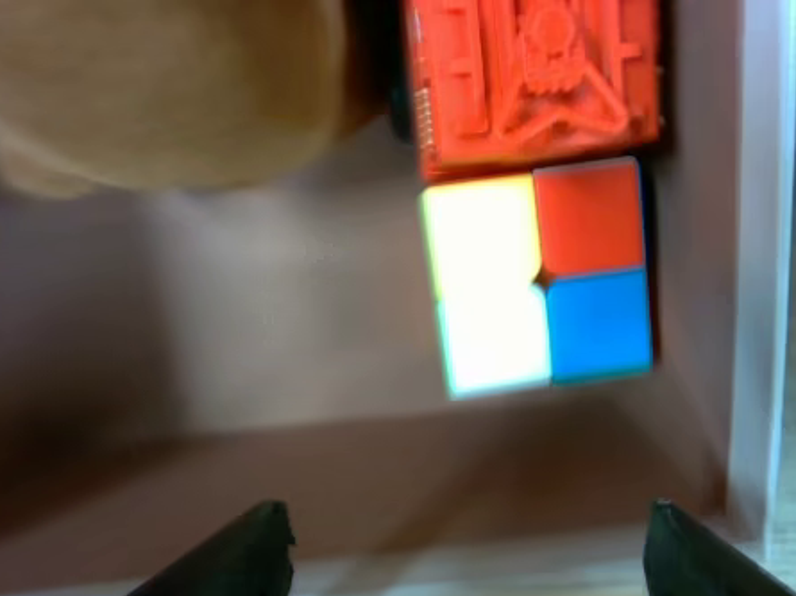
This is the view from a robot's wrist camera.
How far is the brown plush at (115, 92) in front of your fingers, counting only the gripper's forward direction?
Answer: ~3.5 cm
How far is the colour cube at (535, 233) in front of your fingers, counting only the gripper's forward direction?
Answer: ~5.3 cm
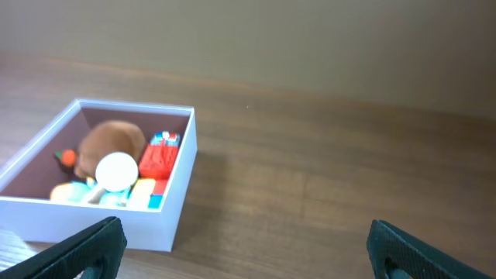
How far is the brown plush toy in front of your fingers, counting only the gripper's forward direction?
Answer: ~24.1 cm
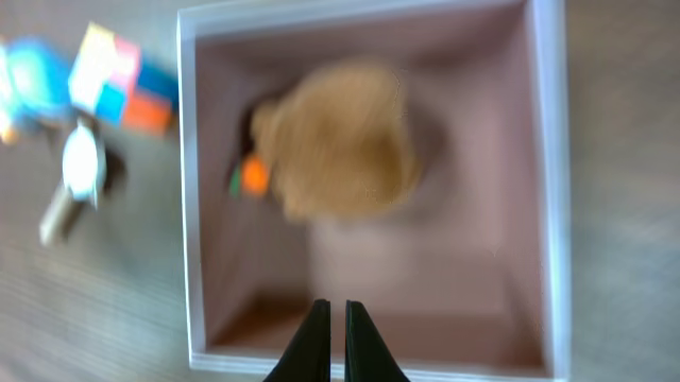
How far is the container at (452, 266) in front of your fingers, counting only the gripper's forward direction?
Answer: ~13.3 cm
